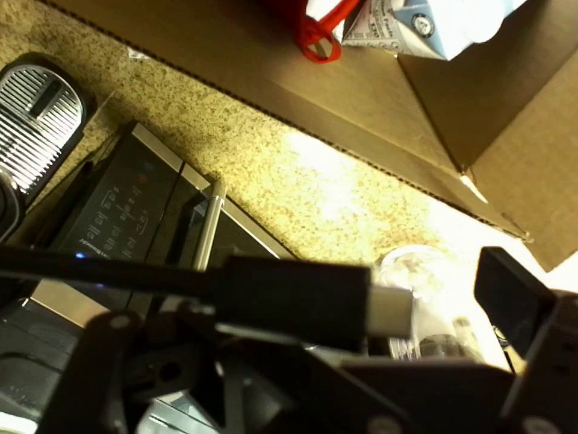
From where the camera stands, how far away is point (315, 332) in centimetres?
9.0

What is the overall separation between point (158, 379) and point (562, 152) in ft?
0.742

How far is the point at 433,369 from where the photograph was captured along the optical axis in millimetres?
96

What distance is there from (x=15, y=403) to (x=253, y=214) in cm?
35.8

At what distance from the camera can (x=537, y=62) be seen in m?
0.267

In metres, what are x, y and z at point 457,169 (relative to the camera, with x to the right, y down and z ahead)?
(0.110, -0.031, 0.294)

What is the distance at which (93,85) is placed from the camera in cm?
52.2

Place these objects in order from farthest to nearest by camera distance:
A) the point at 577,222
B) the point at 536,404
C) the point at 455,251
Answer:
the point at 455,251 → the point at 577,222 → the point at 536,404

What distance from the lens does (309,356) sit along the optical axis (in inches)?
3.53

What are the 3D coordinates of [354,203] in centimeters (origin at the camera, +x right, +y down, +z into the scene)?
(9.2, -1.9, 62.9)

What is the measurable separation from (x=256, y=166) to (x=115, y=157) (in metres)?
0.190

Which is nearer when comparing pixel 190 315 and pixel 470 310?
pixel 190 315

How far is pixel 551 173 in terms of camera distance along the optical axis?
23.6cm

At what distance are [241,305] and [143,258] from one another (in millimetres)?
358

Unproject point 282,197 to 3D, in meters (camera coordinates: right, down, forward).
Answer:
(-0.010, -0.028, 0.622)

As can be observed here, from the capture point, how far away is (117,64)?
0.505 metres

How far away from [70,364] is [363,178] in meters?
0.537

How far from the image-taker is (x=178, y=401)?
398 mm

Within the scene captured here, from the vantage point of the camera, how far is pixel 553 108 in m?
0.245

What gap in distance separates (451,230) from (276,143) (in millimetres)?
294

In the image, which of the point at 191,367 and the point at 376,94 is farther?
the point at 376,94

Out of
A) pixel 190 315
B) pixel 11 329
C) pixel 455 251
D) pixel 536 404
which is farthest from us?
pixel 455 251

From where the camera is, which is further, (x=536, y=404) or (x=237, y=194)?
(x=237, y=194)
